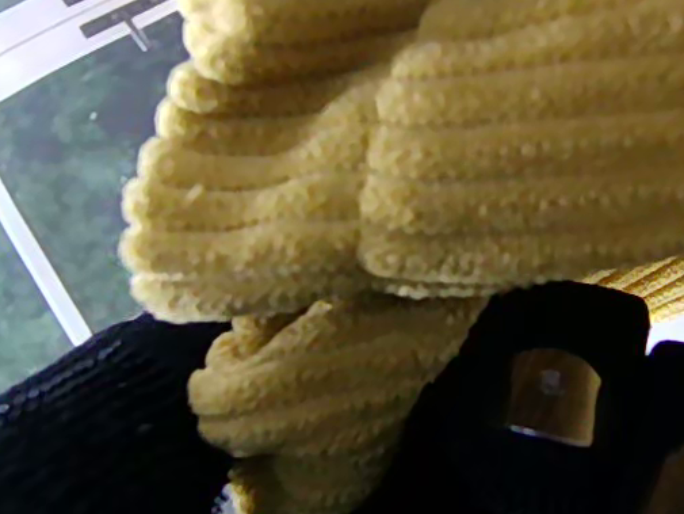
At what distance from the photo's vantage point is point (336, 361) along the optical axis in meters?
0.092

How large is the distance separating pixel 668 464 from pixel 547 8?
5.5 centimetres

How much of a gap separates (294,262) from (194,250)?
1.3cm

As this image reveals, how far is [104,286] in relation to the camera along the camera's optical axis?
0.498 m

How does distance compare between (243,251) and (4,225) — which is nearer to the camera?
(243,251)

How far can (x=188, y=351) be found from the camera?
0.332ft

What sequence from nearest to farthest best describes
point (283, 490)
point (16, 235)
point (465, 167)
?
point (465, 167) < point (283, 490) < point (16, 235)

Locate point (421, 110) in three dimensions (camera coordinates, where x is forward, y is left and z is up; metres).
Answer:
(0.080, -0.009, 0.016)

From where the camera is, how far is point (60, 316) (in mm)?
496

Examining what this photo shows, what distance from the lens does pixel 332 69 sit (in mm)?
88

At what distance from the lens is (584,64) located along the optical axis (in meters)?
0.075

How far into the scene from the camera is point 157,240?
0.310 feet

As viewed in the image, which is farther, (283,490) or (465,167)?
(283,490)

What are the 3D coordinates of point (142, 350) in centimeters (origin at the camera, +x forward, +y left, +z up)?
(10.1, 2.4, -1.2)

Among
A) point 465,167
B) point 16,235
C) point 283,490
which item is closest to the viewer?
point 465,167

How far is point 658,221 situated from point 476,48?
0.028 metres

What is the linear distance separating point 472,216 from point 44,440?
0.175 ft

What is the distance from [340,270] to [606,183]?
0.104ft

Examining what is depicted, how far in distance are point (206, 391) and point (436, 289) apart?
0.031m

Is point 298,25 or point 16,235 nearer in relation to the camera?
point 298,25

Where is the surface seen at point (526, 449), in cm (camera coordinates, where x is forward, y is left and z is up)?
(9.0, -2.3, -2.4)

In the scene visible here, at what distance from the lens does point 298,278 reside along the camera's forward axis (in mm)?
89

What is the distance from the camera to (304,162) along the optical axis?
0.289 feet
